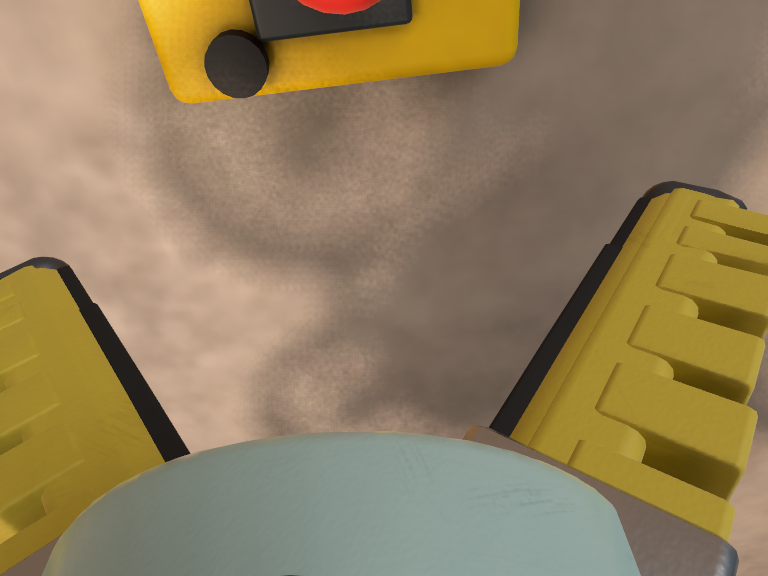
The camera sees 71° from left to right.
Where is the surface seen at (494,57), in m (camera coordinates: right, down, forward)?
(0.067, -0.141, 0.330)

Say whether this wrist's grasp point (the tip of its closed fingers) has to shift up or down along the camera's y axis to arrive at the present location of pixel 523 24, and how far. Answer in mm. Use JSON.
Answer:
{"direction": "up", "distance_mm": 173}

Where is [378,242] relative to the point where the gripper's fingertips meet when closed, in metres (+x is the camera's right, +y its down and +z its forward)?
(0.001, -0.037, 0.349)

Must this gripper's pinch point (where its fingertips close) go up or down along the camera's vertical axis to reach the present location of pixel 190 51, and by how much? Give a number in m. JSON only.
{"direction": "up", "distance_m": 0.137}

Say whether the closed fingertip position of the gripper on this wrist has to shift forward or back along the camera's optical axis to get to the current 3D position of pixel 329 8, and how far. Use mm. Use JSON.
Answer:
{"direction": "forward", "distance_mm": 131}

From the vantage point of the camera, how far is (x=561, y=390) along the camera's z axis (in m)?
0.07

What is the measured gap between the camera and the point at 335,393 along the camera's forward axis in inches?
23.33

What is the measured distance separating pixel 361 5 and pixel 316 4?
0.068ft

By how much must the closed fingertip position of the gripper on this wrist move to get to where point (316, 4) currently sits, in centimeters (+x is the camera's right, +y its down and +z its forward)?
(-2.5, -12.8, 13.0)

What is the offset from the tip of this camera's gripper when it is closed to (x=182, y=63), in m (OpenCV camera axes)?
(-0.114, -0.132, 0.205)

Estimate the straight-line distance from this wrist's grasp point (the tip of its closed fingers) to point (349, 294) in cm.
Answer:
38.6

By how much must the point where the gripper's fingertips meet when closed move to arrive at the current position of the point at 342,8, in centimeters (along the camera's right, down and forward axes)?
(-1.3, -12.6, 13.1)

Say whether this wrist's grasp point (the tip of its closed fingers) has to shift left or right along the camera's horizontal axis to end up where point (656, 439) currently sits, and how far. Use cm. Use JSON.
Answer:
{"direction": "right", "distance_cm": 3.7}

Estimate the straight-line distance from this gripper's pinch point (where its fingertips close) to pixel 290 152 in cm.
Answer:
31.6

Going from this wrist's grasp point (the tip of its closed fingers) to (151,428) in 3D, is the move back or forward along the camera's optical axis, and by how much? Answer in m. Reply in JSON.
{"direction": "back", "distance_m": 0.044}

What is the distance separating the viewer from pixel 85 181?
0.42 meters

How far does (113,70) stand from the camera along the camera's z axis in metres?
0.37

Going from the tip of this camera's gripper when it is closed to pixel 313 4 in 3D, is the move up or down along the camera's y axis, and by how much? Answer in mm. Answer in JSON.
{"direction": "up", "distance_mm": 128}
